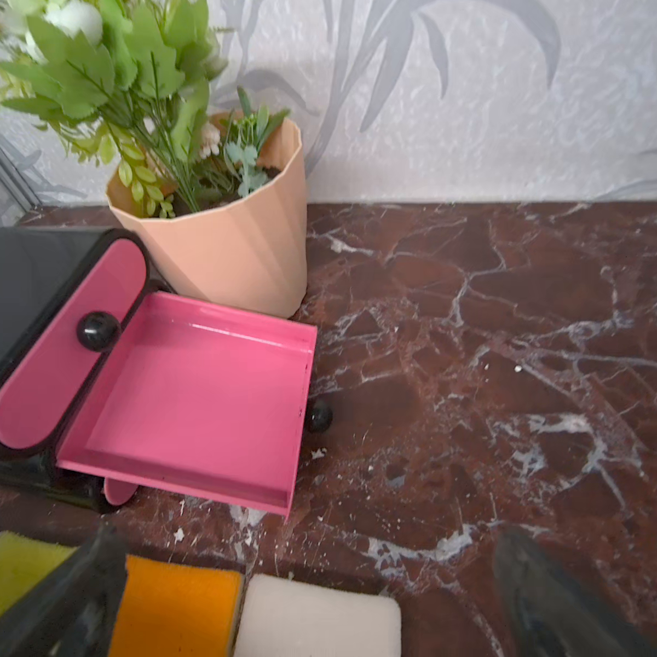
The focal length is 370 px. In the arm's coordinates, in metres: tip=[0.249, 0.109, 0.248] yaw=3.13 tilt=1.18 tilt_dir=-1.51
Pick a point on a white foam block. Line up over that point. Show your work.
White foam block: pixel (298, 619)
Going straight down, the gripper lands at: (362, 625)
Gap right in the picture ≈ -0.045 m
Gap up in the picture ≈ 0.003 m
Picture right, in the arm's axes = (cos(yaw), sin(yaw)) = (cos(3.13), sin(3.13)) = (-1.000, 0.012)
Picture up, in the arm's axes = (-sin(yaw), cos(yaw)) = (-0.012, -1.000)
Move = gap right × picture right + gap up × picture up = -0.045 × (-1.000, 0.012) + 0.003 × (-0.012, -1.000) = (0.045, -0.004) m
Goal = tip + move = (0.249, 0.109) + (0.045, -0.004) = (0.294, 0.105) m
Distance to move = √(0.045² + (-0.004)²) = 0.045 m
Lined up before the move (within 0.02 m)? 0.045 ≥ 0.02, so no
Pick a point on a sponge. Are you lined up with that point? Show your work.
Sponge: pixel (177, 617)
Going straight down, the gripper lands at: (362, 625)
Gap right in the picture ≈ -0.139 m
Gap up in the picture ≈ 0.006 m
Picture right, in the arm's axes = (cos(yaw), sin(yaw)) = (cos(3.13), sin(3.13)) = (-1.000, 0.012)
Picture up, in the arm's axes = (-sin(yaw), cos(yaw)) = (-0.012, -1.000)
Move = gap right × picture right + gap up × picture up = -0.139 × (-1.000, 0.012) + 0.006 × (-0.012, -1.000) = (0.139, -0.008) m
Goal = tip + move = (0.249, 0.109) + (0.139, -0.008) = (0.388, 0.101) m
Distance to move = √(0.139² + (-0.008)²) = 0.139 m
Lined up (within 0.02 m)? 0.139 ≥ 0.02, so no
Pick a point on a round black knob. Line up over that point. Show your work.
Round black knob: pixel (101, 327)
Going straight down, the gripper lands at: (362, 625)
Gap right in the picture ≈ -0.173 m
Gap up in the picture ≈ 0.160 m
Picture right, in the arm's axes = (cos(yaw), sin(yaw)) = (cos(3.13), sin(3.13)) = (-1.000, 0.012)
Picture up, in the arm's axes = (-sin(yaw), cos(yaw)) = (-0.012, -1.000)
Move = gap right × picture right + gap up × picture up = -0.173 × (-1.000, 0.012) + 0.160 × (-0.012, -1.000) = (0.171, -0.162) m
Goal = tip + move = (0.249, 0.109) + (0.171, -0.162) = (0.420, -0.053) m
Distance to move = √(0.171² + (-0.162)²) = 0.236 m
Lined up before the move (within 0.02 m)? 0.236 ≥ 0.02, so no
